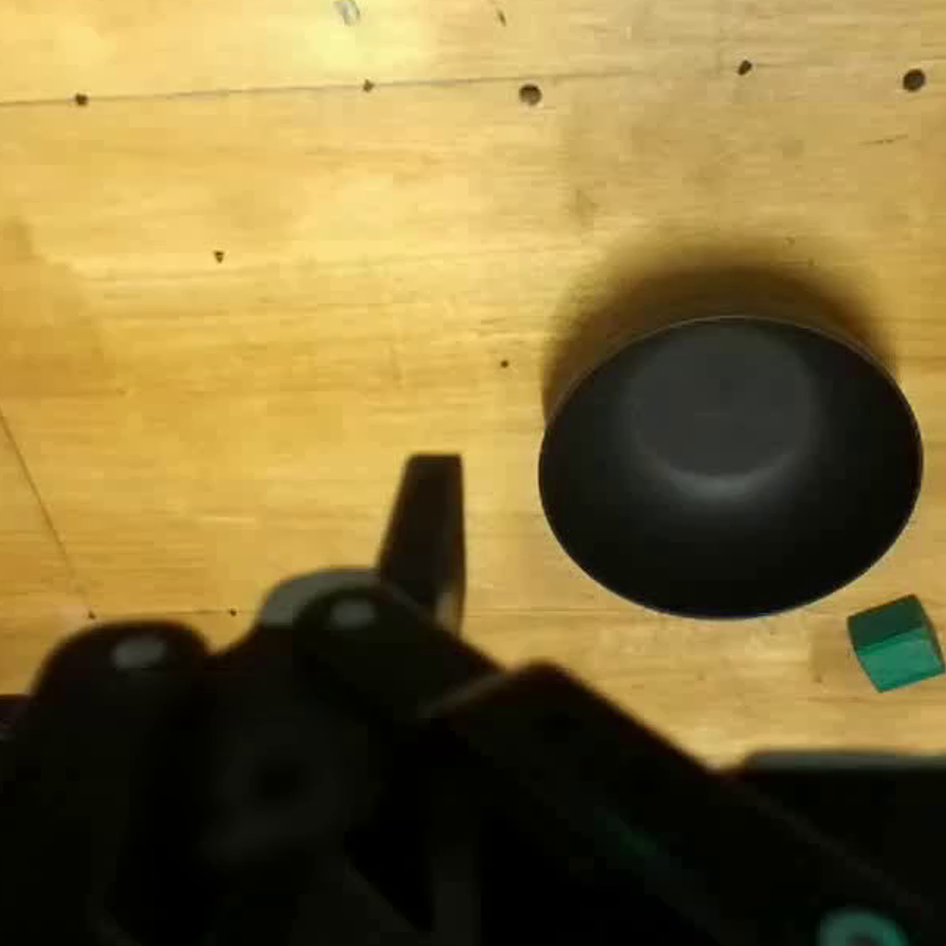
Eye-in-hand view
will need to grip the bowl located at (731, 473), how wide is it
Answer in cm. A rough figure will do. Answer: 18 cm
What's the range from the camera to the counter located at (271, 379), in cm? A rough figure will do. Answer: 60 cm
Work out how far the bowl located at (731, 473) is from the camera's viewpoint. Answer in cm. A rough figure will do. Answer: 62 cm
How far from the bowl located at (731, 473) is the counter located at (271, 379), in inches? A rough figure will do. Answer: 10 in
